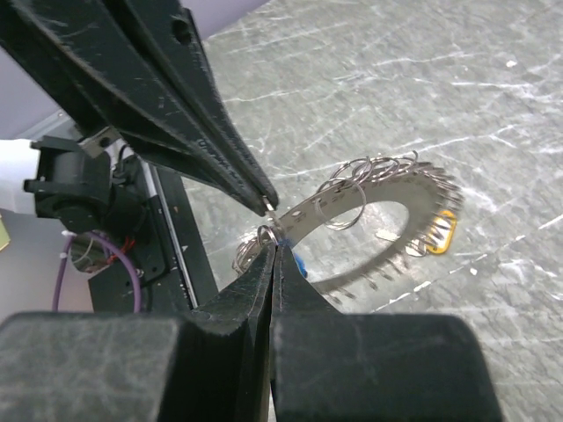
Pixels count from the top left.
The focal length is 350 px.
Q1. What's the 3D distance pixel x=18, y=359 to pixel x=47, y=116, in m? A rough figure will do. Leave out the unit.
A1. 0.74

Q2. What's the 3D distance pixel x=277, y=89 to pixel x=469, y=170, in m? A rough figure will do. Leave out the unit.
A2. 0.28

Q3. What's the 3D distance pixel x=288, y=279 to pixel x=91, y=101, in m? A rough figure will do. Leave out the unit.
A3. 0.12

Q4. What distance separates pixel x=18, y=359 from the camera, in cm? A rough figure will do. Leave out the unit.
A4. 3

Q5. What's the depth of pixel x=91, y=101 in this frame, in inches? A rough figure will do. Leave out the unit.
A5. 6

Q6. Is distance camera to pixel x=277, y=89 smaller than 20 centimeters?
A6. no

